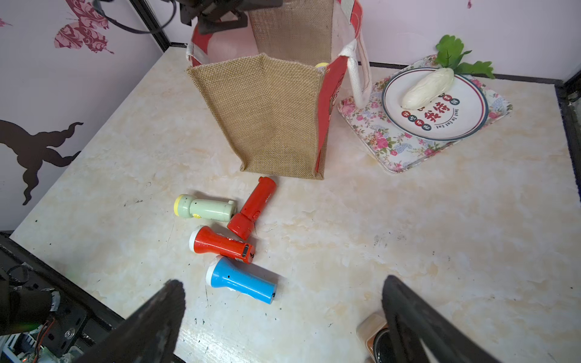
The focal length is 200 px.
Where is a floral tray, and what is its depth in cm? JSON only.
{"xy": [400, 150], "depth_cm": 43.2}
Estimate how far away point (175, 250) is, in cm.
41.7
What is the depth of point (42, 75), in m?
0.533
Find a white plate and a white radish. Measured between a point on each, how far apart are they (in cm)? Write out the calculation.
White plate: pixel (454, 115), depth ~ 44.1 cm
White radish: pixel (436, 82), depth ~ 43.3 cm
Difference in the image plane ~ 7.8 cm
Depth difference = 44.1 - 43.3 = 0.8 cm
Straight-line distance = sqrt(difference in the image plane**2 + depth difference**2) = sqrt(7.8**2 + 0.8**2) = 7.8 cm
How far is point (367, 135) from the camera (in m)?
0.460
